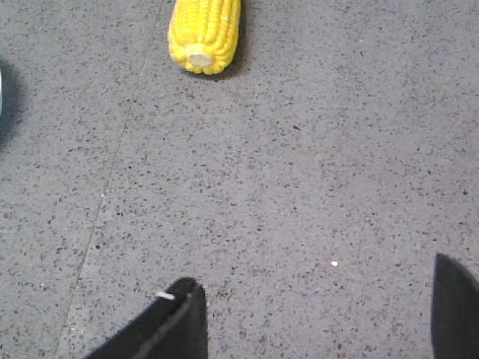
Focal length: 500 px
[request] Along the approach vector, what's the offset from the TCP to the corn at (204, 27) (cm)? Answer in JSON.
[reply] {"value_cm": 28.4}
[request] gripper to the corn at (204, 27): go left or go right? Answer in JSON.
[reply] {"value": "left"}
